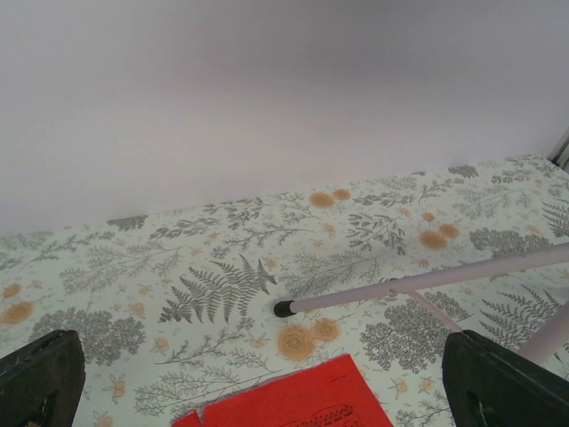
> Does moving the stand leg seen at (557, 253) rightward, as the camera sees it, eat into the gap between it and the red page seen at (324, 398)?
no
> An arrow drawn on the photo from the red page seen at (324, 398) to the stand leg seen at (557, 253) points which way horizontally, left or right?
right
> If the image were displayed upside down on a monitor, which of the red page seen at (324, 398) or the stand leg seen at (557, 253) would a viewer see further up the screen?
the red page
